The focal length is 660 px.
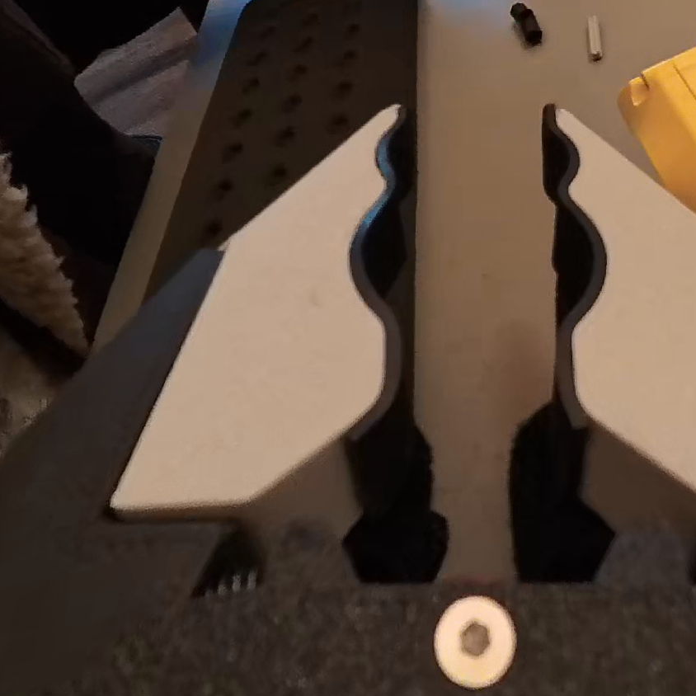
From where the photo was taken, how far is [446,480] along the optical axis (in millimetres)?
190

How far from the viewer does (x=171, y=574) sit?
68 millimetres

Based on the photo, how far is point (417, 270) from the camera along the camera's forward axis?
228 mm

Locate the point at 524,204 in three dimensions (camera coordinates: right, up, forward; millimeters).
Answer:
(60, 50, 214)

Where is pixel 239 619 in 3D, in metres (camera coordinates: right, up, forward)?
(-0.007, -0.019, 0.060)

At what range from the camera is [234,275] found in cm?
9.5

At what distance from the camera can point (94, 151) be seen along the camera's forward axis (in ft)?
1.094

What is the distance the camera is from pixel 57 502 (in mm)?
76

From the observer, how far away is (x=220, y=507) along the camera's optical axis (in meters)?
0.072

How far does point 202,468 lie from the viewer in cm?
7.5

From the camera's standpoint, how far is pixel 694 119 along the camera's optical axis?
13.4cm
